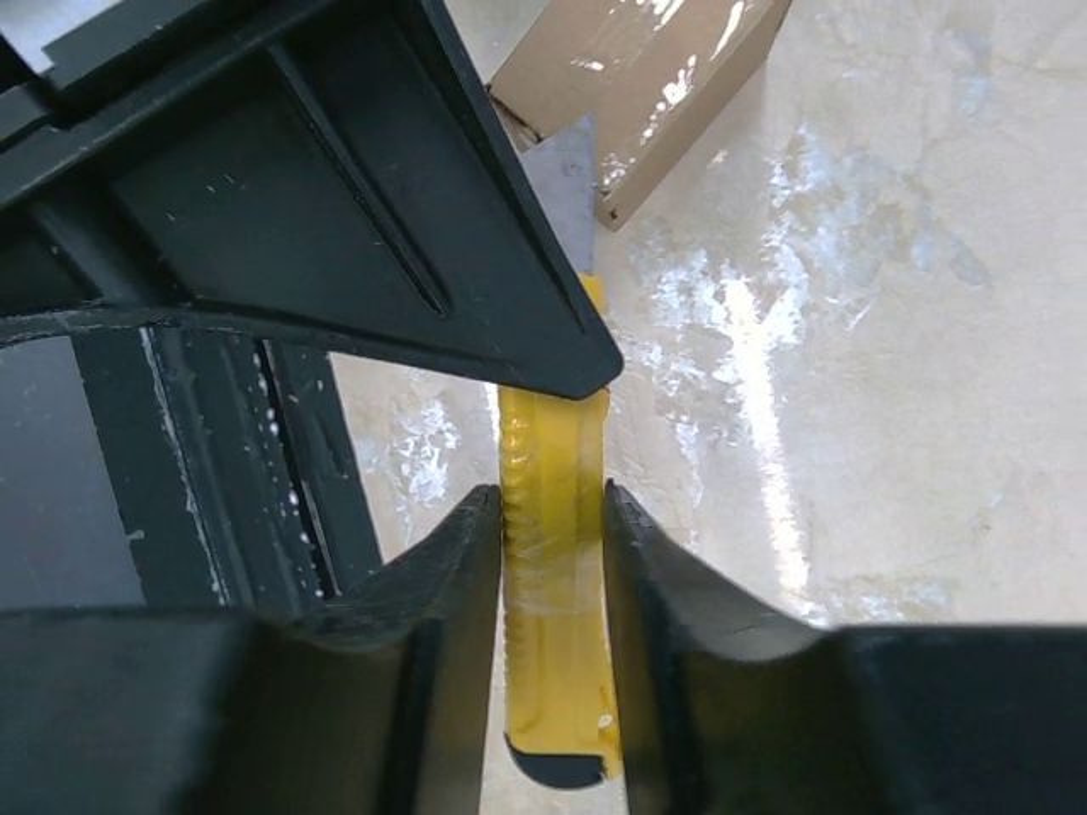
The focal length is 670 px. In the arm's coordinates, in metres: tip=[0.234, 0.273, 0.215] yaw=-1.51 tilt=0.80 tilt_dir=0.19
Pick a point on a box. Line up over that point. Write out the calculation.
Box: pixel (654, 67)
Spot straight below the gripper: (550, 498)
Error right in the picture ≈ 0.023 m
Error up in the picture ≈ 0.133 m
Picture right, in the arm's axes = (cos(yaw), sin(yaw)) = (cos(-1.51), sin(-1.51)) = (0.061, -0.998)
Picture up, in the arm's axes = (-sin(yaw), cos(yaw)) = (0.998, 0.061)
Move = error right · picture right + error up · picture up = 0.023 · (0.061, -0.998) + 0.133 · (0.998, 0.061) = (0.134, -0.015) m
Target = tip + move = (0.234, 0.273) + (0.134, -0.015) = (0.368, 0.258) m
Distance to move = √(0.134² + (-0.015)²) = 0.135 m
Lined up before the move (within 0.02 m)? 0.135 ≥ 0.02, so no
